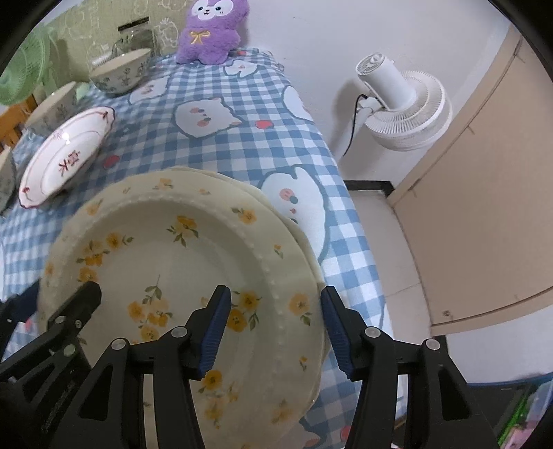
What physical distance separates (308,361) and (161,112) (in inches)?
12.68

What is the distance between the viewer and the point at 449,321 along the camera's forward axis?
0.80 meters

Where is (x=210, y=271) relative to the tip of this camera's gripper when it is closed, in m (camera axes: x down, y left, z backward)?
(-0.015, 0.042, -0.001)

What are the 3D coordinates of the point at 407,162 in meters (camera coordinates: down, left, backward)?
(-0.406, -0.720, -0.943)

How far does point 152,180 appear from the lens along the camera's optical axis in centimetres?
13.4

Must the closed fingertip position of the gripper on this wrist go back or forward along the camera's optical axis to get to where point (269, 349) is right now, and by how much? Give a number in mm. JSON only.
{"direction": "back", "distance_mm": 31}

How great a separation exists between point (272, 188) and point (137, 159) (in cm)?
15.6

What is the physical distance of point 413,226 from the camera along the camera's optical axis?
1040 millimetres

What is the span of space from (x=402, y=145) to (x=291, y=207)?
45.0cm

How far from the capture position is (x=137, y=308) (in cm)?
12.0

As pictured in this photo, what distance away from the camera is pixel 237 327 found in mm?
114

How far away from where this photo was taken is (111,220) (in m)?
0.12

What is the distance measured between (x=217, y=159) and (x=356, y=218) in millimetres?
151

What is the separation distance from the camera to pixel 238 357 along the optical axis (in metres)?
0.11

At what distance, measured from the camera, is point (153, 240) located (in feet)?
0.44

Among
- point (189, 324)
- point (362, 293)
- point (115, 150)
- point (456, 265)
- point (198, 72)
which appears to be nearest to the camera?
point (189, 324)

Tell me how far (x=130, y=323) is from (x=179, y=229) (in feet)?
0.25

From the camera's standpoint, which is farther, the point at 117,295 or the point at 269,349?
the point at 117,295

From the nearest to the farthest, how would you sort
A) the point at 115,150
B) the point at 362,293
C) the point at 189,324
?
the point at 189,324 < the point at 362,293 < the point at 115,150

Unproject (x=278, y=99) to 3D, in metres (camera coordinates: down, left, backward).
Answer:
(-0.202, -0.005, -0.267)

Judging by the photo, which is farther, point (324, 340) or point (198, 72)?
point (198, 72)

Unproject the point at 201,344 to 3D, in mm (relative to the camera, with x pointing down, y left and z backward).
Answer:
(40, 27, -69)

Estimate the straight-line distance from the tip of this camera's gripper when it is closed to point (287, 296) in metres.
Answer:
0.02

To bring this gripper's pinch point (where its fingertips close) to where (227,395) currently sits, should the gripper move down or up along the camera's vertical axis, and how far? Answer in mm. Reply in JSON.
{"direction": "down", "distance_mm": 51}

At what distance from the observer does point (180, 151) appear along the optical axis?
200 millimetres

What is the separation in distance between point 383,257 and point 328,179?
1.00 m

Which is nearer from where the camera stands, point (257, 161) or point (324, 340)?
point (324, 340)
